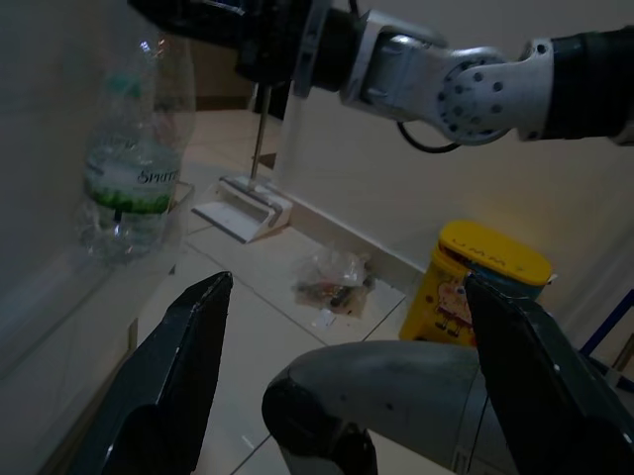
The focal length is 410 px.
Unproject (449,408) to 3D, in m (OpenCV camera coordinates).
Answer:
(0.099, 0.132, 0.308)

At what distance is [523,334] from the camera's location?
7.9 centimetres

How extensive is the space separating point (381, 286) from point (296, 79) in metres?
0.967

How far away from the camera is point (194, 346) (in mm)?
77

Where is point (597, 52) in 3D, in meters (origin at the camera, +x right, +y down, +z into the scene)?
(0.151, -0.100, 0.218)

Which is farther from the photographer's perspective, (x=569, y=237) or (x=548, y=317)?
(x=569, y=237)

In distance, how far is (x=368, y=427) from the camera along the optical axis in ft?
1.219

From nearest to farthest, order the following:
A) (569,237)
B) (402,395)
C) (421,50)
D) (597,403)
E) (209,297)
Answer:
(597,403)
(209,297)
(421,50)
(402,395)
(569,237)

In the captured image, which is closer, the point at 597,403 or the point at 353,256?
the point at 597,403

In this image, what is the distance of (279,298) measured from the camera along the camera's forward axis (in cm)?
103.1

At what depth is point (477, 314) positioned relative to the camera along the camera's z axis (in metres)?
0.100

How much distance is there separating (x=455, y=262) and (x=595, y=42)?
71.1cm

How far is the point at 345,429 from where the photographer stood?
441 mm

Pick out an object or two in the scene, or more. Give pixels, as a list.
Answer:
- bottle (135,169)

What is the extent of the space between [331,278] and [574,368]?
957 millimetres

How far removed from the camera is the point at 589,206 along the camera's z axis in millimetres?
893

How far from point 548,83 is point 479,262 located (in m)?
0.688

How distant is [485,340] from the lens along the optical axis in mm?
95
